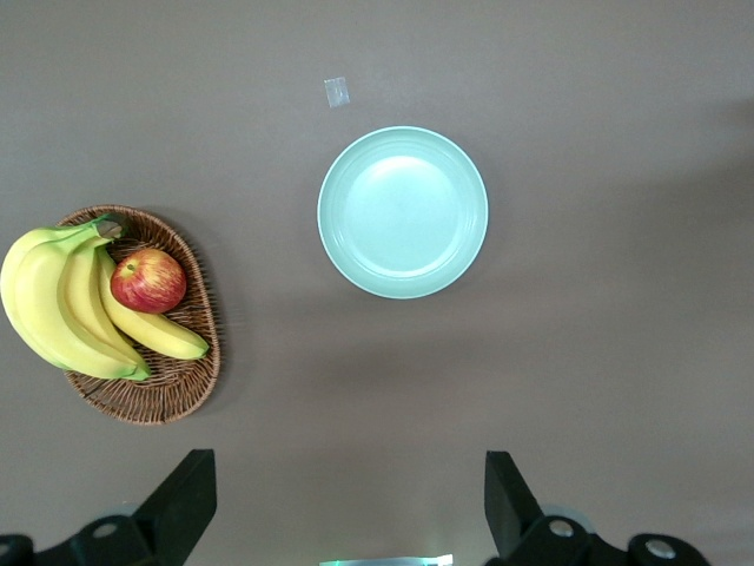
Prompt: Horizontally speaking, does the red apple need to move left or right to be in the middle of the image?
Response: right

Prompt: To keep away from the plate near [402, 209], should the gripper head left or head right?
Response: left

